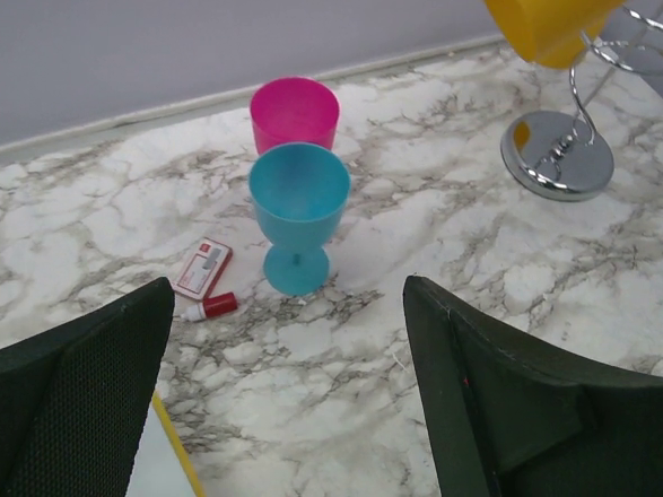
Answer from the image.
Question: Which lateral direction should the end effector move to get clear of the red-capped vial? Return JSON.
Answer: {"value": "right"}

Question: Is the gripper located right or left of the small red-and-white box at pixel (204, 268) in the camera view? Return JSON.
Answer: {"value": "right"}

